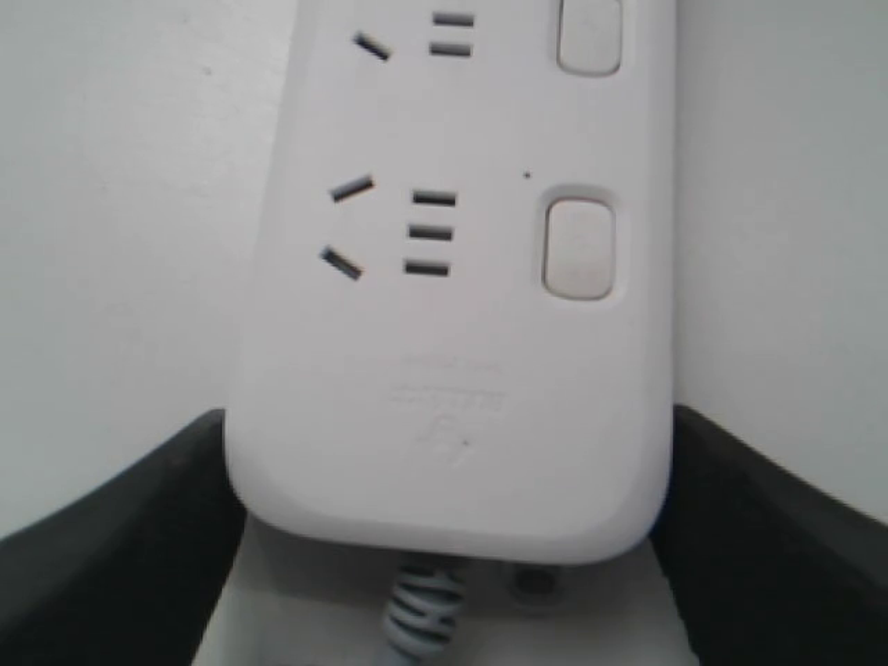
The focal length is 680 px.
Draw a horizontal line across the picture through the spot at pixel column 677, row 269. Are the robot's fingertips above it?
no

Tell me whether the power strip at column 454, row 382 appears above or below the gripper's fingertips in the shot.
above

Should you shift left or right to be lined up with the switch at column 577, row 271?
right

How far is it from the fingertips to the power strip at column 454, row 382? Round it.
0.02 m

